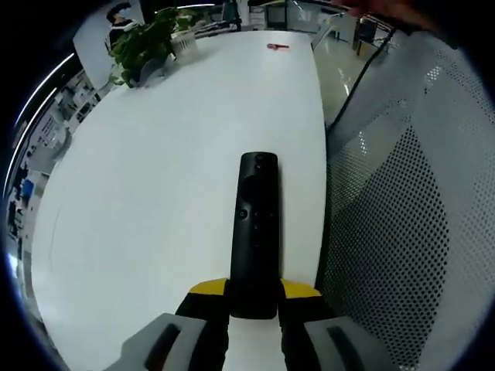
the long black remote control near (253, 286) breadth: 3.4 cm.
